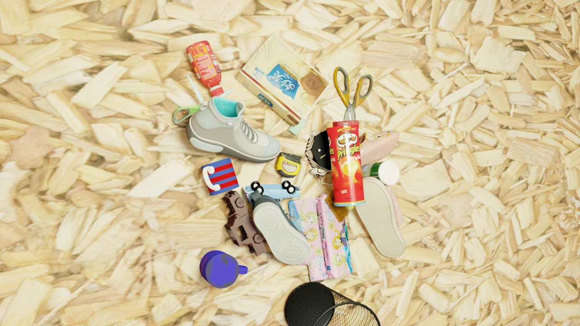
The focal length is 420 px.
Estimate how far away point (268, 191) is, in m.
1.051
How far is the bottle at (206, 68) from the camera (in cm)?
104.5
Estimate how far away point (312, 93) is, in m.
1.167
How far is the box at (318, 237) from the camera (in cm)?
112.2
